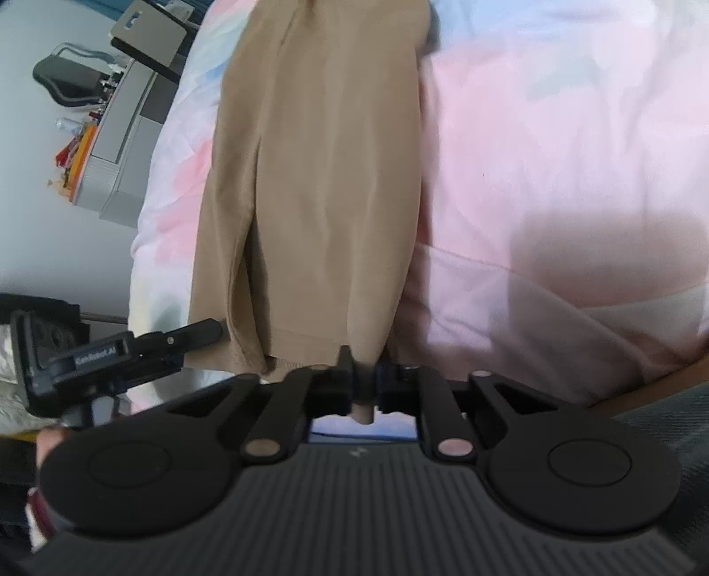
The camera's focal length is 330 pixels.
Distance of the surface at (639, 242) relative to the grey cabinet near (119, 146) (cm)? ~140.6cm
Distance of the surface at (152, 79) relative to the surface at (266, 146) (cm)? ~135.9cm
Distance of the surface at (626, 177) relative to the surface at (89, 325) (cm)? ~133.3cm
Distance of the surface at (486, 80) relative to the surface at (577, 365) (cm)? ~14.9cm
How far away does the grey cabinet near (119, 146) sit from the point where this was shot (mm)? Around 931mm.
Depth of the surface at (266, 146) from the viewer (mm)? The depth is 226mm.
